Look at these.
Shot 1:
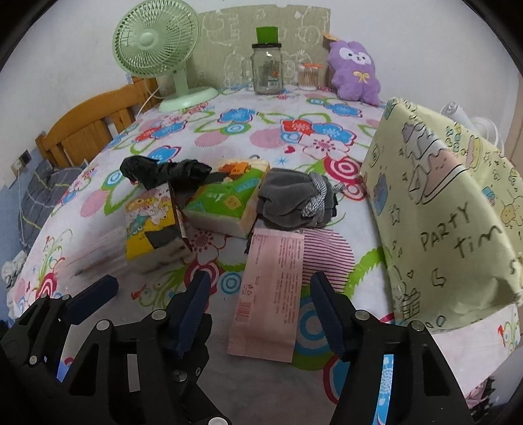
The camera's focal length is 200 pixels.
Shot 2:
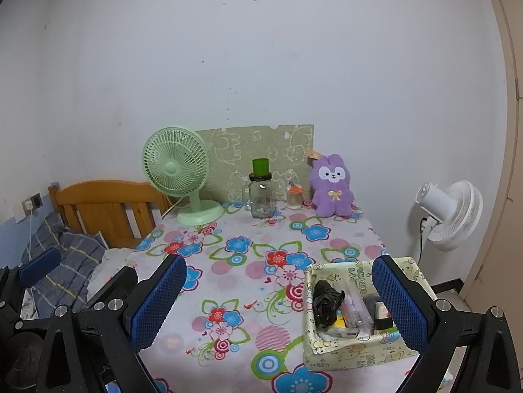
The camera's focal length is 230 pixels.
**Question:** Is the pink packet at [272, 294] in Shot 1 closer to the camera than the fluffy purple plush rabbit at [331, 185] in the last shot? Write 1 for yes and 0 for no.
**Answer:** 1

